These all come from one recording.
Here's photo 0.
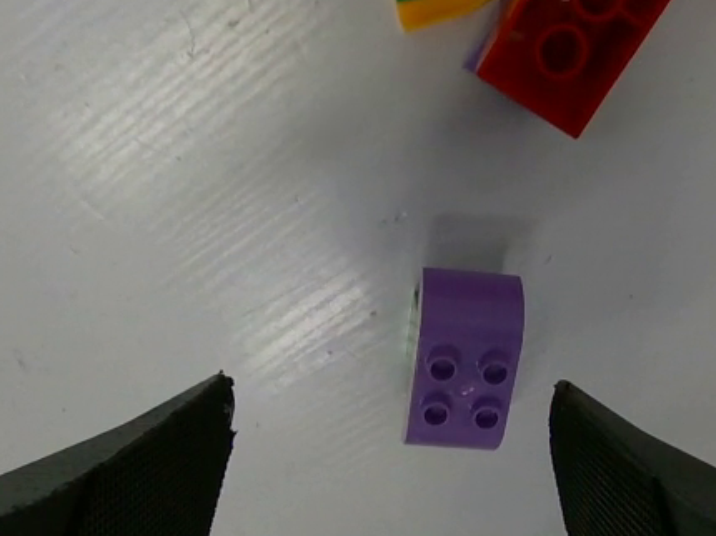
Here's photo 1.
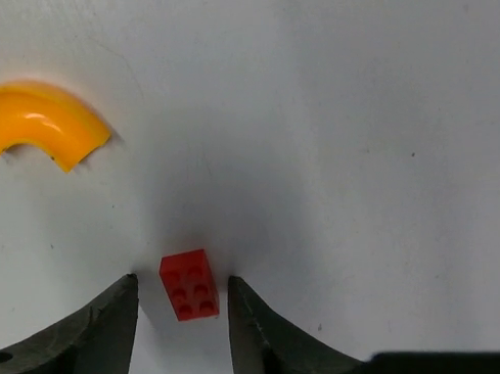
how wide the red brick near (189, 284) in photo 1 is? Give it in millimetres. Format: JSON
{"answer_mm": 17}
